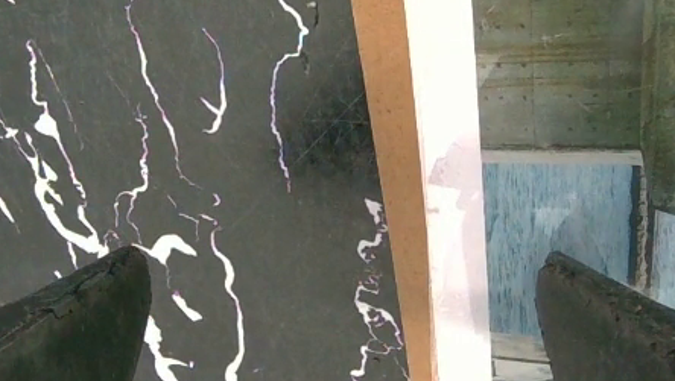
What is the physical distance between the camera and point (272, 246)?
180mm

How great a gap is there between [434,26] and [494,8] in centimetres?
1.3

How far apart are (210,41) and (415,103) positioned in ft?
0.177

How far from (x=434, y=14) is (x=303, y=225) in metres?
0.065

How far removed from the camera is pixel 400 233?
163 millimetres

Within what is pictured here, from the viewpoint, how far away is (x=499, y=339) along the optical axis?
0.164m

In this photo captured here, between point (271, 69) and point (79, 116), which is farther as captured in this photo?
point (79, 116)

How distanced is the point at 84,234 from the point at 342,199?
0.292 ft

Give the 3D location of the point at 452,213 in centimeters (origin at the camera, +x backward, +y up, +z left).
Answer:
(-15.5, -0.5, -2.7)

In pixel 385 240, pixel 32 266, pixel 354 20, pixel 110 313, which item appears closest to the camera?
pixel 110 313

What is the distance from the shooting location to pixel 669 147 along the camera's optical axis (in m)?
0.131

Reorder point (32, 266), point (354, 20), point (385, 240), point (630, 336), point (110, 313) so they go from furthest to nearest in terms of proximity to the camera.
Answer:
point (32, 266) > point (385, 240) > point (354, 20) > point (110, 313) > point (630, 336)

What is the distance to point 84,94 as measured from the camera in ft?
0.601

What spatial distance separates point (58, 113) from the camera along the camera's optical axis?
0.621 feet

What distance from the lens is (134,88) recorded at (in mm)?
177

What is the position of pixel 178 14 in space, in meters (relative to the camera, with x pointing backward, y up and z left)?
(-0.163, 0.044, 0.039)

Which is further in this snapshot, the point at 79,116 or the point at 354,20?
the point at 79,116

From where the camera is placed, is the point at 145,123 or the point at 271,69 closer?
the point at 271,69

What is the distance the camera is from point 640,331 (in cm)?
9.7

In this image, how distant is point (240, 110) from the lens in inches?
6.58

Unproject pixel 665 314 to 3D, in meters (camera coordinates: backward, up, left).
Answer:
(-0.102, -0.020, -0.052)
